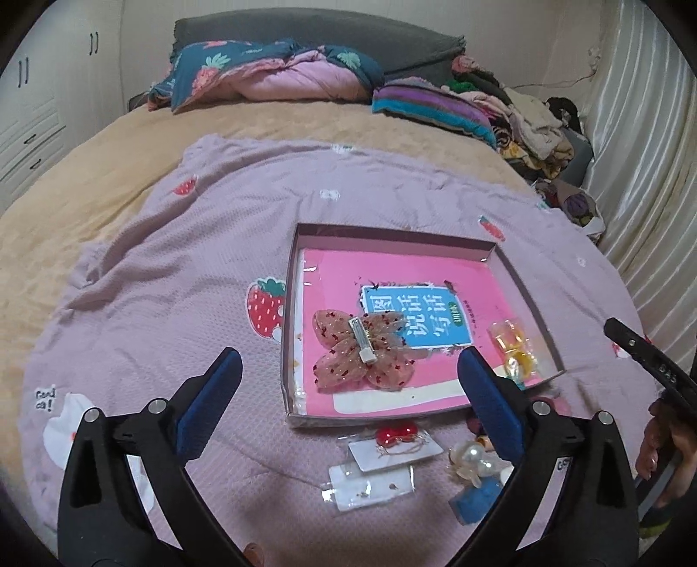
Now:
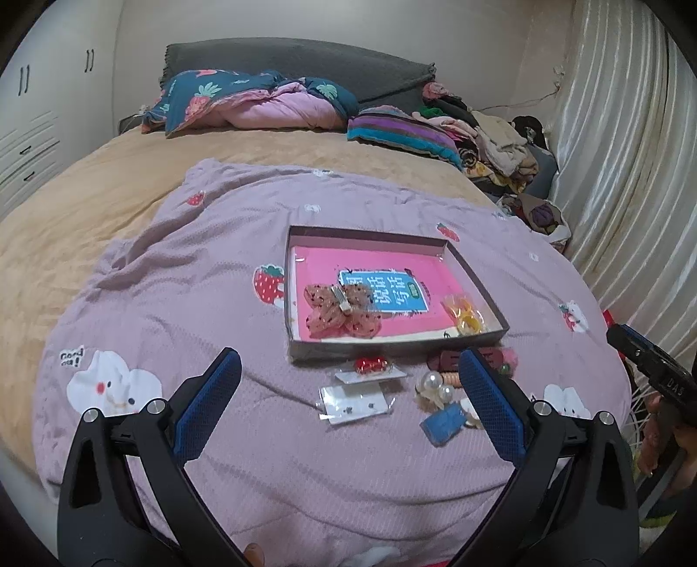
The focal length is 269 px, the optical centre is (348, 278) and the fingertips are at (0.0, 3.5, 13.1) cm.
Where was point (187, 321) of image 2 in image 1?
[161, 359]
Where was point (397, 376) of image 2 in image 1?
[430, 454]
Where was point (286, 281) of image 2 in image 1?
[289, 305]
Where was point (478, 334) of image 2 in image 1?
[529, 378]
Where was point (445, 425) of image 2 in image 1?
[479, 506]
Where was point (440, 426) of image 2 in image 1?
[473, 508]
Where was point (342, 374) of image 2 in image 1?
[359, 449]
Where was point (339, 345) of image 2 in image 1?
[356, 414]
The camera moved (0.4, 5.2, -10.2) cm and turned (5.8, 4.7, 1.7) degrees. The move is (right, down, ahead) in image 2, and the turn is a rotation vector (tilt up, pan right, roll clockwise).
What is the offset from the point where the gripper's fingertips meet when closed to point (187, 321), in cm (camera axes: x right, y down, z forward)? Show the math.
Match in image 1: (161, 359)
Lens distortion: too large to triangulate
Estimated depth ≈ 28.4 cm
Right of the camera ≈ -19.8 cm
Down from the camera ≈ 5.3 cm
Offset = (right, down, depth) − fingertips = (-19.8, 5.3, 28.4) − (0.0, 3.5, 13.1) = (-19.8, 1.8, 15.3) cm
Is that point where the fingertips would close? no
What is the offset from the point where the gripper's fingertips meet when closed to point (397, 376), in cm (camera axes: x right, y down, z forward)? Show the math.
Match in image 1: (430, 454)
Lens distortion: too large to triangulate
Estimated depth ≈ 26.6 cm
Right of the camera ≈ 5.1 cm
Down from the camera ≈ 10.3 cm
Offset = (right, down, depth) − fingertips = (5.1, 10.3, 26.6) − (0.0, 3.5, 13.1) = (5.1, 6.8, 13.5) cm
Is that point where the fingertips would close? no
